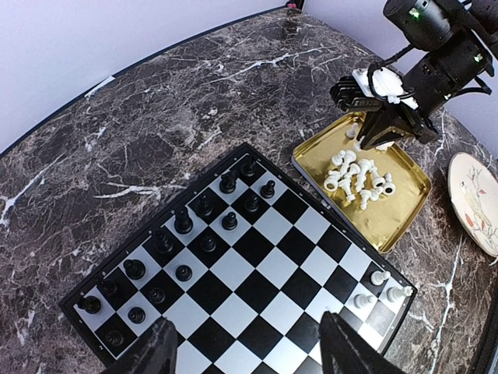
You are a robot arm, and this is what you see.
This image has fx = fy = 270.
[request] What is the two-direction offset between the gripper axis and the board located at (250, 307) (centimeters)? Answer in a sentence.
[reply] In the tool frame, pointing the fingers straight at the board located at (250, 307) calls for a shift of 0.4 centimetres right and 10.9 centimetres down.
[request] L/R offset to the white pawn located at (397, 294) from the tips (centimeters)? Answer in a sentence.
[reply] Lining my fingers up with the white pawn located at (397, 294) takes a sideways move of 16.6 centimetres right.
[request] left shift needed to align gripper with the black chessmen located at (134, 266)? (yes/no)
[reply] Yes.
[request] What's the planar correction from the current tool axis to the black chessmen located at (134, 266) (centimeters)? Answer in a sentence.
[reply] To center the black chessmen located at (134, 266) on the tool axis, the gripper moves 10.2 centimetres left and 7.0 centimetres down.
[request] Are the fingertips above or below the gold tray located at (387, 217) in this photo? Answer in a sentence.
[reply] In the photo, the fingertips are below the gold tray located at (387, 217).
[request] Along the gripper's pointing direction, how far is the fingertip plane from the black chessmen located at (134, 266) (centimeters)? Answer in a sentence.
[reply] Measured along the approach axis, the fingertips are short of the black chessmen located at (134, 266) by 11.2 centimetres.
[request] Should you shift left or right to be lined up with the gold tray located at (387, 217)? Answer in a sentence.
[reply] For alignment with the gold tray located at (387, 217), the direction of travel is right.
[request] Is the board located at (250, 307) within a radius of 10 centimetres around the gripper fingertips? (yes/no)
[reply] No.
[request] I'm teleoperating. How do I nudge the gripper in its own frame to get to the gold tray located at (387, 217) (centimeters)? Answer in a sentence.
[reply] In the end effector's own frame, reaching the gold tray located at (387, 217) takes a move of 18.8 centimetres right, 7.7 centimetres down and 21.1 centimetres forward.
